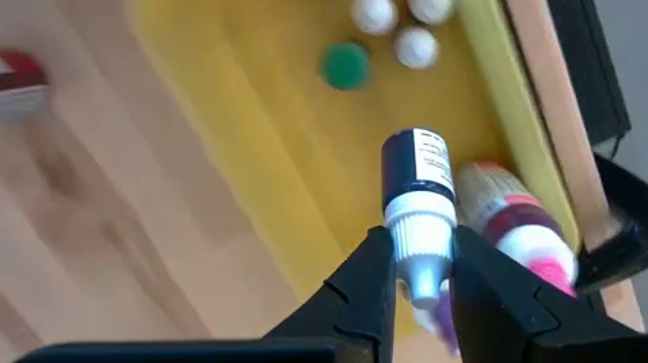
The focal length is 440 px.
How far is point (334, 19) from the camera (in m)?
0.224
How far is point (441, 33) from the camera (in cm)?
22.5
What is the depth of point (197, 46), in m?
0.227
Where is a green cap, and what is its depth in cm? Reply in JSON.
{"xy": [346, 58], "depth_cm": 16.8}
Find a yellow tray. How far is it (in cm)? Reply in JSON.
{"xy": [237, 27], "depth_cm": 22.4}
